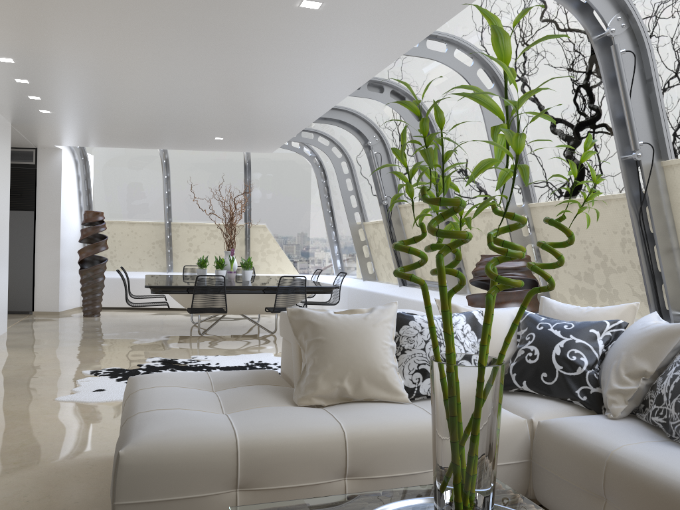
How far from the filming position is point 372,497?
193 cm

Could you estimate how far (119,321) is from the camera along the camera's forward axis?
9.66 metres

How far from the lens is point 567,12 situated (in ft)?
14.7

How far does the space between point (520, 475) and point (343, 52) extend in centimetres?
361

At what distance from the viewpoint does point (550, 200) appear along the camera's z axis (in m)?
5.53

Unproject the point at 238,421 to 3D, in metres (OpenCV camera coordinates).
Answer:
(-0.44, 0.72, 2.55)

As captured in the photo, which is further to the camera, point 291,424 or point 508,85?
point 508,85

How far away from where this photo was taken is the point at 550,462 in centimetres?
264

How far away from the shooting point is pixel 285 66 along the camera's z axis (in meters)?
5.36

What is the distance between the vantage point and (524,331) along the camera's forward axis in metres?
3.28

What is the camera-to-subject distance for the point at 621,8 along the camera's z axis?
4103mm

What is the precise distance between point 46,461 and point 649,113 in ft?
14.8

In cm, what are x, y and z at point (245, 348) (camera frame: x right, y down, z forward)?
(-117, 116, 729)

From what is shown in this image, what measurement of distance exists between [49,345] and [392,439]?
5952mm

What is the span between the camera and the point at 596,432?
2518 mm

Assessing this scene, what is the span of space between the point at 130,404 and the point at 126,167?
30.4 ft

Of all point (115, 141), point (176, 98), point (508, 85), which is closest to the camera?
point (508, 85)

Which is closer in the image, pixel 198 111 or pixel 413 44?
pixel 413 44

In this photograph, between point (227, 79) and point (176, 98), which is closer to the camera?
point (227, 79)

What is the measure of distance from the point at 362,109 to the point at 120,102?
10.4ft

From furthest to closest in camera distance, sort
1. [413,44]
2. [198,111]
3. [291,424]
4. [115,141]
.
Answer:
[115,141]
[198,111]
[413,44]
[291,424]

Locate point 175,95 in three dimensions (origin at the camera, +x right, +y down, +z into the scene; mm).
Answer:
(-1815, -1756, 6504)

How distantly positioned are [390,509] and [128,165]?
1062 cm
